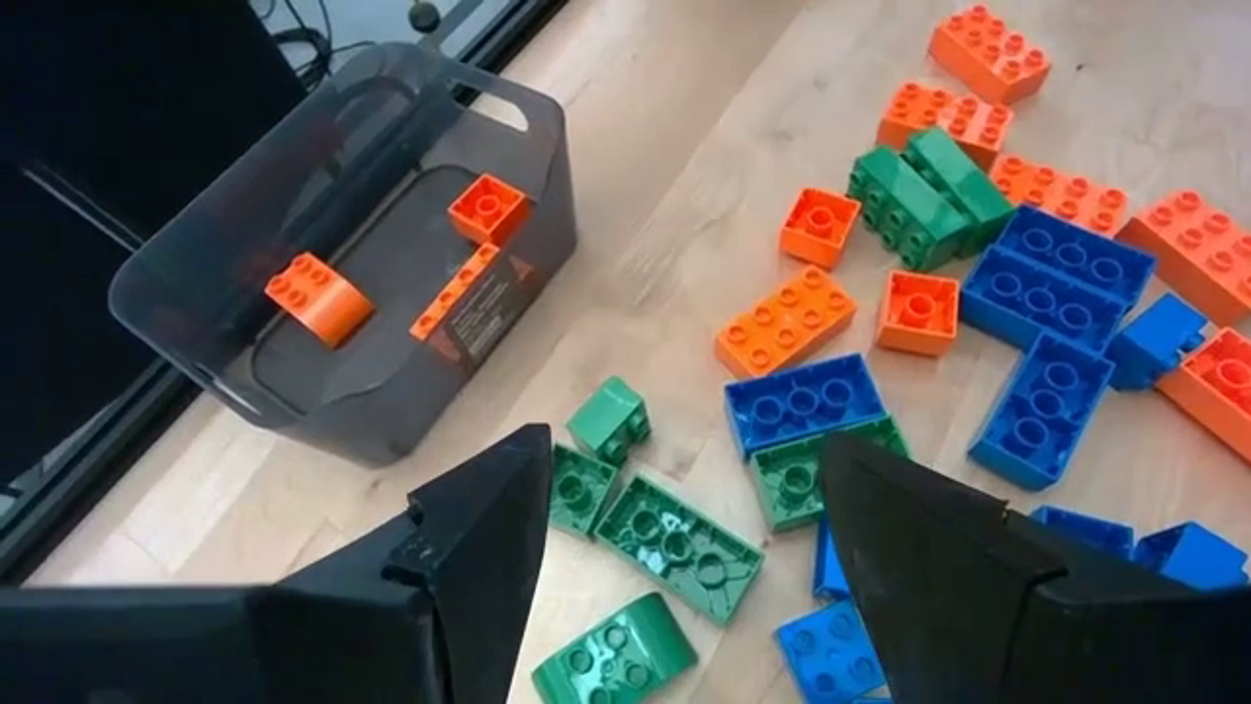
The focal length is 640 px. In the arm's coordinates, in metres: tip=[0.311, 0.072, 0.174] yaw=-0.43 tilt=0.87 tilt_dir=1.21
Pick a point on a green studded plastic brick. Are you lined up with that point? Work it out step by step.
Green studded plastic brick: pixel (689, 554)
Spot straight below the gripper: (696, 618)
Error right in the image ≈ -0.002 m
Error up in the image ≈ 0.023 m
Image right, in the arm's axes = (cos(yaw), sin(yaw)) = (cos(-0.43), sin(-0.43)) = (0.909, -0.417)
Image up, in the arm's axes = (-sin(yaw), cos(yaw)) = (0.417, 0.909)
Move = error right * image right + error up * image up = -0.002 * (0.909, -0.417) + 0.023 * (0.417, 0.909) = (0.008, 0.022) m
Target = tip + move = (0.311, 0.072) + (0.008, 0.022) = (0.319, 0.094) m
Length of the move = sqrt(0.008^2 + 0.022^2) = 0.023 m
Lined up (within 0.02 m)? 0.023 >= 0.02, so no
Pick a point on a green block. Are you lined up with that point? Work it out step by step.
Green block: pixel (610, 427)
Spot straight below the gripper: (696, 618)
Error right in the image ≈ -0.034 m
Error up in the image ≈ 0.076 m
Image right, in the arm's axes = (cos(yaw), sin(yaw)) = (cos(-0.43), sin(-0.43)) = (0.909, -0.417)
Image up, in the arm's axes = (-sin(yaw), cos(yaw)) = (0.417, 0.909)
Move = error right * image right + error up * image up = -0.034 * (0.909, -0.417) + 0.076 * (0.417, 0.909) = (0.001, 0.083) m
Target = tip + move = (0.311, 0.072) + (0.001, 0.083) = (0.312, 0.155) m
Length of the move = sqrt(0.001^2 + 0.083^2) = 0.083 m
Lined up (within 0.02 m)? 0.083 >= 0.02, so no
